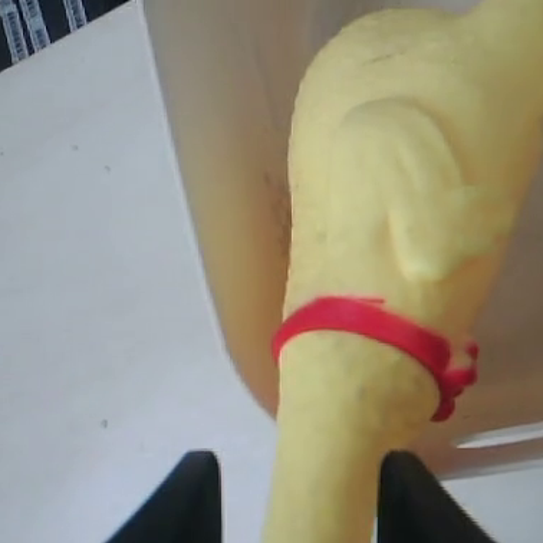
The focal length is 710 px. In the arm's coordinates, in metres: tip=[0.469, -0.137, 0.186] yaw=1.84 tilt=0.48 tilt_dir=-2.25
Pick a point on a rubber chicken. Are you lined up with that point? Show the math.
Rubber chicken: pixel (421, 107)
Going straight down, the gripper lands at: (345, 466)
Offset right in the picture: about 0.013 m
Offset up in the picture: about 0.082 m
Picture right, in the arm's axes = (cos(yaw), sin(yaw)) = (cos(1.84), sin(1.84)) = (-0.266, 0.964)
Picture up, in the arm's axes = (-sin(yaw), cos(yaw)) = (-0.964, -0.266)
Move = offset right * picture right + offset up * picture up = 0.013 * (-0.266, 0.964) + 0.082 * (-0.964, -0.266) = (-0.083, -0.009) m
Target = tip + move = (0.469, -0.137) + (-0.083, -0.009) = (0.386, -0.146) m
Length of the move = sqrt((-0.083)^2 + (-0.009)^2) = 0.083 m
Lined up (within 0.02 m)? 0.083 >= 0.02, so no
